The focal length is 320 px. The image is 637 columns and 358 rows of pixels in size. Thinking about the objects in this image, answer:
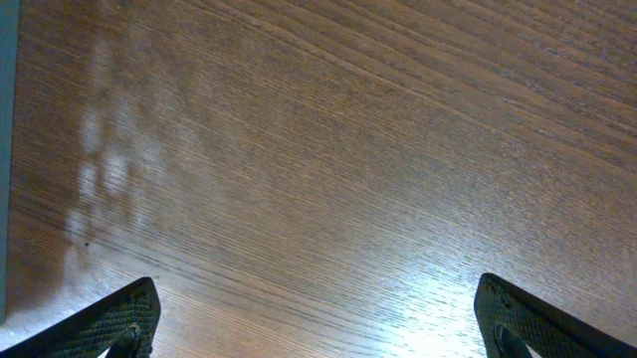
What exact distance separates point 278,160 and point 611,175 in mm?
168

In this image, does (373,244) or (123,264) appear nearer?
(373,244)

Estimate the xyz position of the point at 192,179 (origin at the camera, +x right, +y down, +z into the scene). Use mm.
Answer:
(-75, 0, 191)

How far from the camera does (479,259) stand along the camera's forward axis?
182mm

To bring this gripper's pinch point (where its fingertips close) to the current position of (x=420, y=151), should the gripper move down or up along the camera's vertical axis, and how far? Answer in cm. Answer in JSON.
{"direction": "up", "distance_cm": 4.8}

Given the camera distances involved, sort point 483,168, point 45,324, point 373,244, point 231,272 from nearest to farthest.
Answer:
1. point 483,168
2. point 373,244
3. point 231,272
4. point 45,324

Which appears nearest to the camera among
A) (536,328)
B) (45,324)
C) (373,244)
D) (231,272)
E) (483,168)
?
(536,328)

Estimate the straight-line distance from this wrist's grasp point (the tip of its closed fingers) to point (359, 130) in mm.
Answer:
95

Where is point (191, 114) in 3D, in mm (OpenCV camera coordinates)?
(-70, -36, 177)

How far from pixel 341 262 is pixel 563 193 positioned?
0.124 metres

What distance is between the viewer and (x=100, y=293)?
23.5 centimetres

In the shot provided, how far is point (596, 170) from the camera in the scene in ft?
0.515

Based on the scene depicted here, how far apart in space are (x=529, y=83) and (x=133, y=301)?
17.6cm

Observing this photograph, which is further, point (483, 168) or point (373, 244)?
point (373, 244)

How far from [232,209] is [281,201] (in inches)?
1.23

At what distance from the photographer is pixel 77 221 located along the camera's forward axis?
215 millimetres

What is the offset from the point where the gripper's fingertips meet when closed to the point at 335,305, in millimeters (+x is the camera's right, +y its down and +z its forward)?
(11, 48, 112)

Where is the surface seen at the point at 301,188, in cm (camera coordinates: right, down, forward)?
(-1.1, 0.5, 18.3)

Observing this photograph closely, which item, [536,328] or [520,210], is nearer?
[536,328]

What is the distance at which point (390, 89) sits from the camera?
0.519 feet

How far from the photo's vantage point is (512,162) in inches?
6.37

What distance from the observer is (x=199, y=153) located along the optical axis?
18.5cm

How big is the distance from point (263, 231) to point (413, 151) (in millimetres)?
99

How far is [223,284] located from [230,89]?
127 mm

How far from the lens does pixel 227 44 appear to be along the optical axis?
0.161 m

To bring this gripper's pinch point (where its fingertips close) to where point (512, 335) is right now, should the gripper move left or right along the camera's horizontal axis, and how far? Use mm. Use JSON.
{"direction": "right", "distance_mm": 48}

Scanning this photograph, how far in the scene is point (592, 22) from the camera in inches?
5.40
